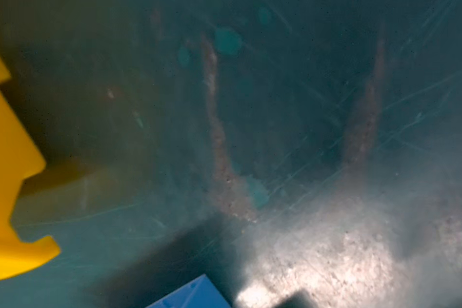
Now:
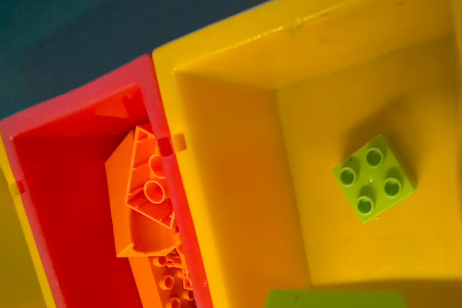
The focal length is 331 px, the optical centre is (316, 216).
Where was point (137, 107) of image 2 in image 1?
out of view
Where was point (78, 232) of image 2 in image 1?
out of view
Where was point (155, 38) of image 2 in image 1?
out of view
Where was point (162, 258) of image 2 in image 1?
out of view
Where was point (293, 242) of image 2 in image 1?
out of view
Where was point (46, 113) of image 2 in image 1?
out of view
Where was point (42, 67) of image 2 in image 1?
out of view
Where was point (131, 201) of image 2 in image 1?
out of view
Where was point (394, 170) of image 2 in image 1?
out of view
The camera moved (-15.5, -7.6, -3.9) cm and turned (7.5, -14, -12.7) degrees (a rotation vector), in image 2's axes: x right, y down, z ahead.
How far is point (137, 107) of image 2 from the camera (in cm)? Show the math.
In image 1: out of view, so can't triangulate
Depth by eye ~ 16.6 cm
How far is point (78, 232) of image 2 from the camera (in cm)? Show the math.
In image 1: out of view, so can't triangulate
Depth by eye ~ 19.6 cm
